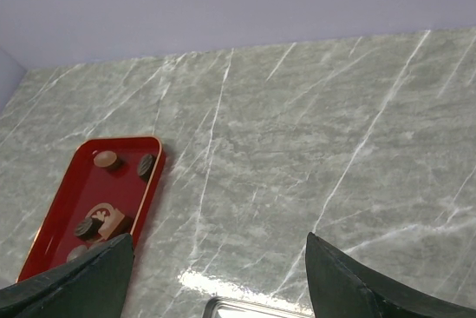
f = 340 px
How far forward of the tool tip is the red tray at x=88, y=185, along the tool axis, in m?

0.246 metres

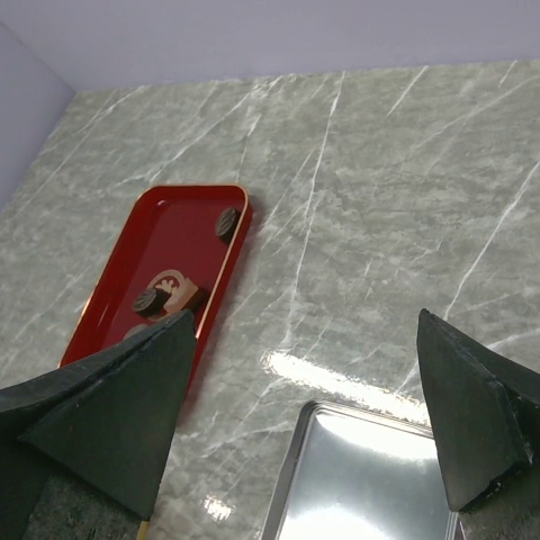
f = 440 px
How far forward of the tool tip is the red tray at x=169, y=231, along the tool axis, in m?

0.261 metres

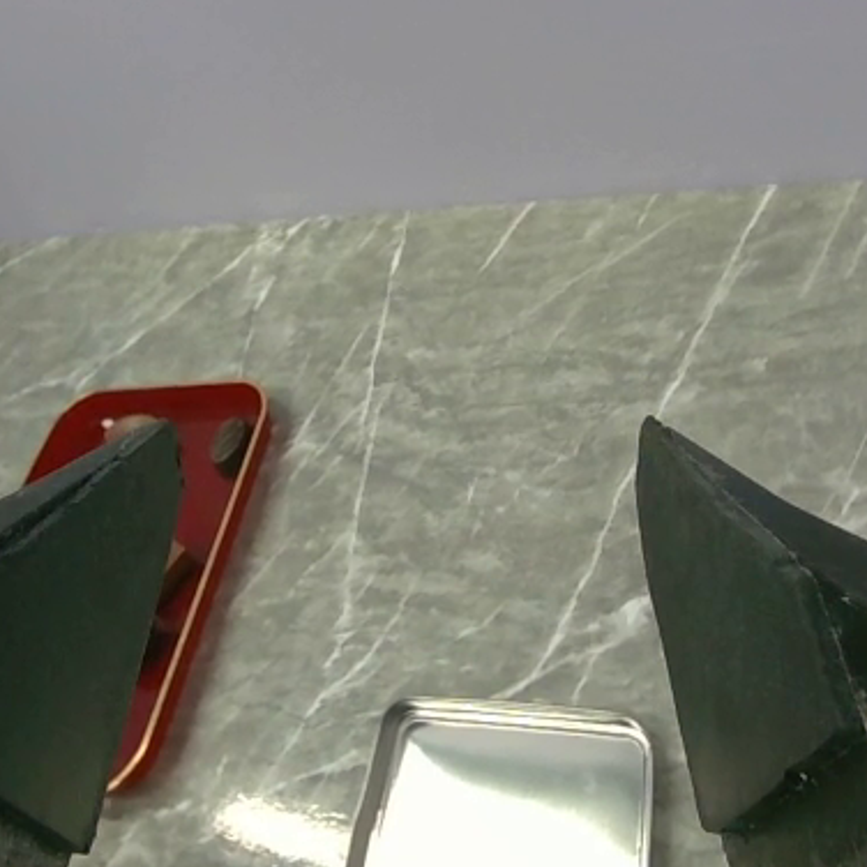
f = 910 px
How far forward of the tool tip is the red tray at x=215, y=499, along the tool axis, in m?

0.182 metres

